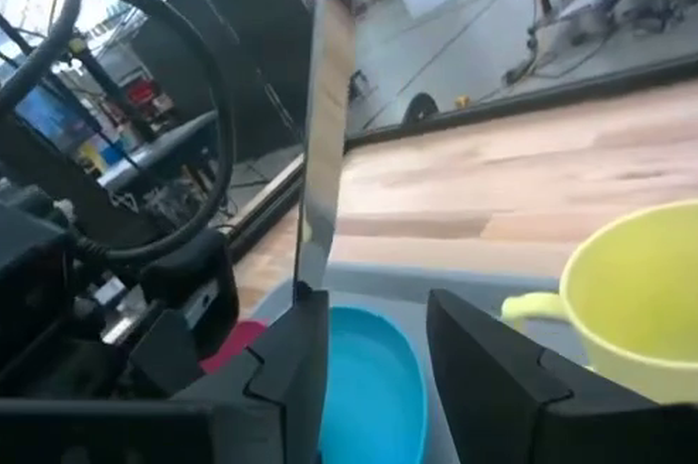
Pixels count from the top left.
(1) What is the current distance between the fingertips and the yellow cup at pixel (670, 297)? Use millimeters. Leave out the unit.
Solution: 162
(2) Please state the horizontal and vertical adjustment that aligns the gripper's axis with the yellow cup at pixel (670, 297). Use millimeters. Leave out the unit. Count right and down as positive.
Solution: [135, 42]
